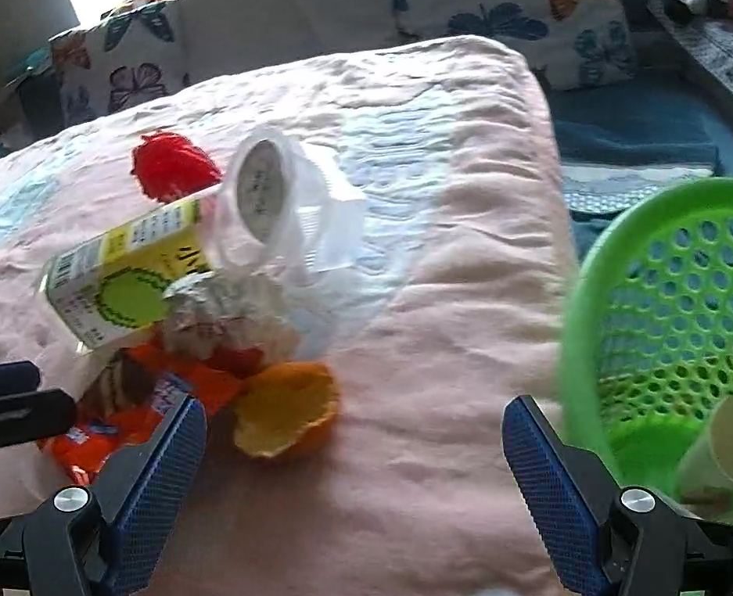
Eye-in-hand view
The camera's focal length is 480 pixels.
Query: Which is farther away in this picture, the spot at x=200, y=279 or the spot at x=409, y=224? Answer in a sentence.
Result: Of the two, the spot at x=200, y=279 and the spot at x=409, y=224, the farther is the spot at x=409, y=224.
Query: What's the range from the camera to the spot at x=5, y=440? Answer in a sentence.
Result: The spot at x=5, y=440 lies at roughly 134 mm from the camera.
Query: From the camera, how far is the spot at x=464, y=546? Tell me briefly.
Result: The camera depth at the spot at x=464, y=546 is 152 mm.
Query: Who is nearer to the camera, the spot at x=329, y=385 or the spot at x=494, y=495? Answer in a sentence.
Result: Of the two, the spot at x=329, y=385 and the spot at x=494, y=495, the one nearest the camera is the spot at x=494, y=495.
